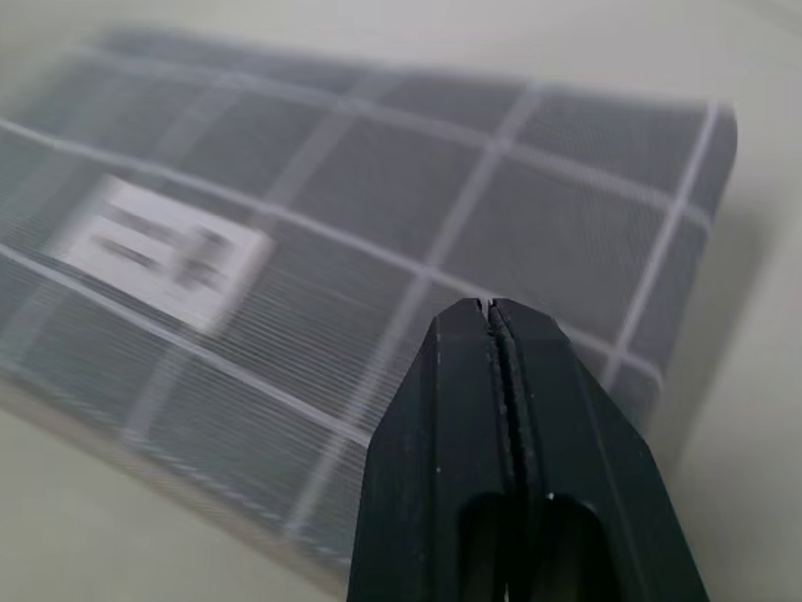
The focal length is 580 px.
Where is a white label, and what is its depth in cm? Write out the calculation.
Position in the image: (174, 255)
Opposite edges: (136, 297), (183, 203)
Apparent span = √((183 - 136)² + (297 - 203)²) = 105 px
Real span ≈ 2.5 cm
Distance from the camera = focal length · real span / apparent span = 580 · 2.5 / 105 = 13.8 cm
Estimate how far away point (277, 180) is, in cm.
13.8
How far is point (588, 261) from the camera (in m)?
0.12
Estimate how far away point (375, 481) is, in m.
0.06
